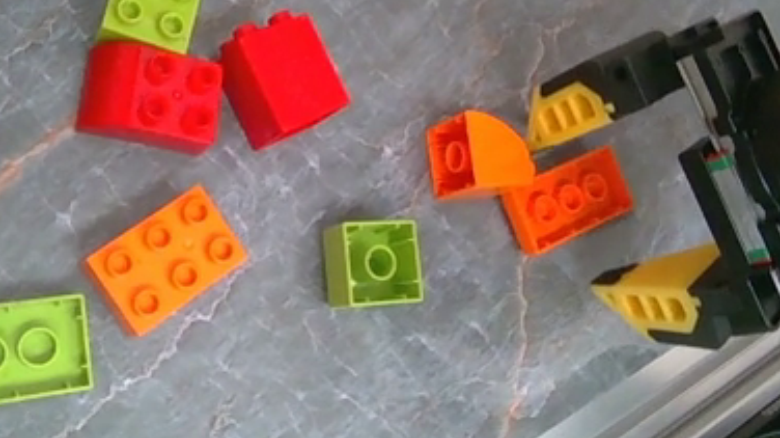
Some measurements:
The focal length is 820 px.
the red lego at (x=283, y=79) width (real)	41 millimeters.
